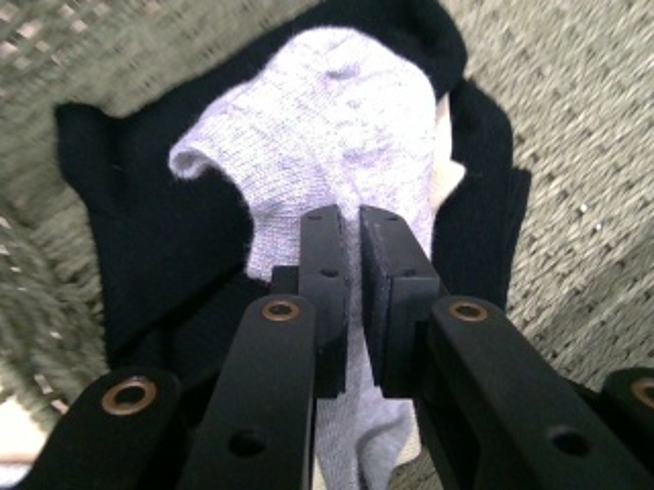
Query: Does the black sock at x=142, y=235 lie beyond 28 cm of the camera? Write 1 for yes and 0 for no.
Result: 0
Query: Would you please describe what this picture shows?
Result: The picture shows a dark two-jawed gripper above a light grey knitted item resting on black fabric, with a woven surface around them.
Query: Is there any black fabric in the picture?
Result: Yes, there is black fabric in the picture.
Query: What's the distance to the surface at x=72, y=54 from the camera position? Roughly is fine.
Result: 18 cm.
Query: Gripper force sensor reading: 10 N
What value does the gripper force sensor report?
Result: The gripper force sensor reports 10 N.
Query: So how far away from us is the surface at x=170, y=115 in this picture? Roughly is fine.
Result: 17 cm.
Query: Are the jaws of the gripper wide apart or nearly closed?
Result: Nearly closed
Query: In this picture, how far from the camera is the woven basket at x=622, y=154? Roughly is fine.
Result: 19 cm.
